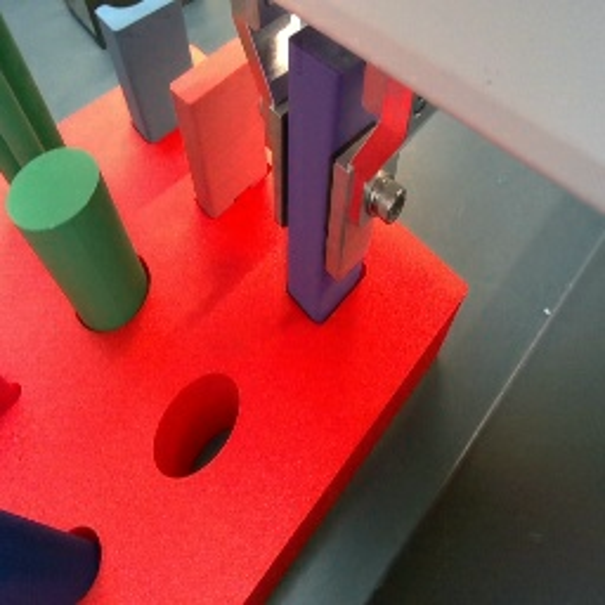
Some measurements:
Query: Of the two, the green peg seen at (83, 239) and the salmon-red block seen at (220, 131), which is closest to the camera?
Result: the green peg
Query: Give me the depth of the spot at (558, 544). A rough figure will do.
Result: 106 millimetres
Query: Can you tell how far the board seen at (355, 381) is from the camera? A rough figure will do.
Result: 153 millimetres
